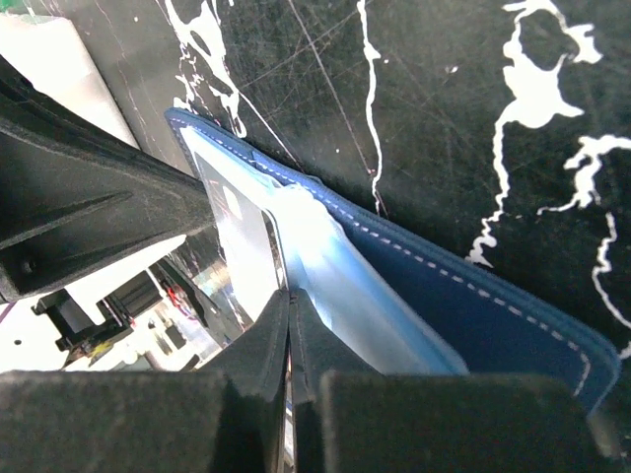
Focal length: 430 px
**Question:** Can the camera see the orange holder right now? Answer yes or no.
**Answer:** No

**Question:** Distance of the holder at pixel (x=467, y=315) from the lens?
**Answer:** 9.1 centimeters

